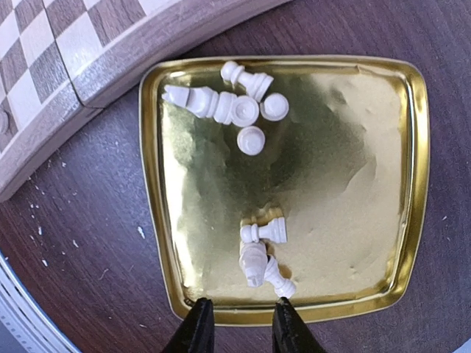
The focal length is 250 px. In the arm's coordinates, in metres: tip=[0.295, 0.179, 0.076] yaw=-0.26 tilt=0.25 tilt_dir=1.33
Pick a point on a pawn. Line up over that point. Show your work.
Pawn: pixel (255, 84)
Where the gripper would land: (243, 261)
Error right in the image ~ 0.008 m
Error up in the image ~ 0.095 m
Image right, in the arm's axes = (cos(yaw), sin(yaw)) = (cos(-0.26), sin(-0.26)) = (0.966, -0.257)
Image up, in the arm's axes = (-sin(yaw), cos(yaw)) = (0.257, 0.966)
Move = error right * image right + error up * image up = 0.008 * (0.966, -0.257) + 0.095 * (0.257, 0.966) = (0.032, 0.090) m
New position = tip + move = (0.295, 0.179) + (0.032, 0.090) = (0.327, 0.269) m
Distance to move = sqrt(0.032**2 + 0.090**2) = 0.096 m
Lined up before moving (within 0.02 m)? 0.096 >= 0.02, so no
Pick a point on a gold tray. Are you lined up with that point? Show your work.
Gold tray: pixel (341, 168)
Where the gripper would land: (243, 261)
Error right in the image ~ 0.062 m
Error up in the image ~ 0.048 m
Image right, in the arm's axes = (cos(yaw), sin(yaw)) = (cos(-0.26), sin(-0.26)) = (0.966, -0.257)
Image up, in the arm's axes = (-sin(yaw), cos(yaw)) = (0.257, 0.966)
Move = error right * image right + error up * image up = 0.062 * (0.966, -0.257) + 0.048 * (0.257, 0.966) = (0.072, 0.030) m
New position = tip + move = (0.295, 0.179) + (0.072, 0.030) = (0.367, 0.209) m
Distance to move = sqrt(0.072**2 + 0.030**2) = 0.078 m
Lined up (within 0.02 m)? 0.078 >= 0.02, so no
